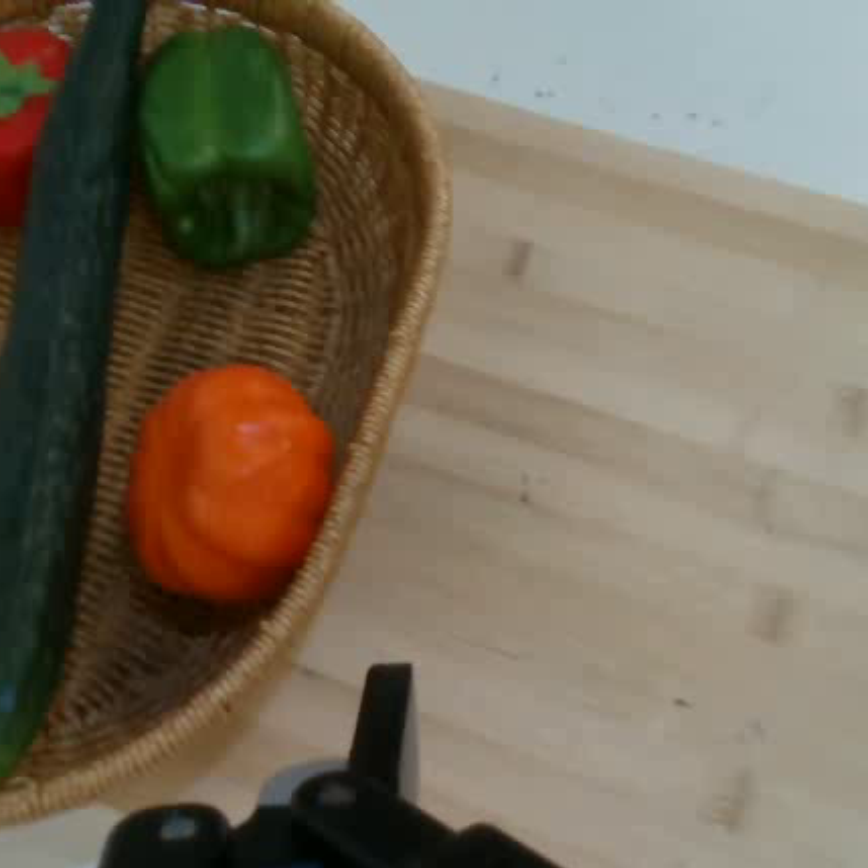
(1) Would swinging the camera right bring the orange pepper at x=227, y=480 closer to the middle of the image?
Solution: no
(2) From the viewpoint of someone looking out from the camera, is the cucumber on their right or left?
Solution: left
(3) If I stand where the camera is, which way do I move my hand to go from the cucumber to the green pepper at x=223, y=140, right or left?
Solution: right
(4) The orange pepper at x=227, y=480 would vanish from the frame earliest under a pan in which direction, right or left?
Solution: right
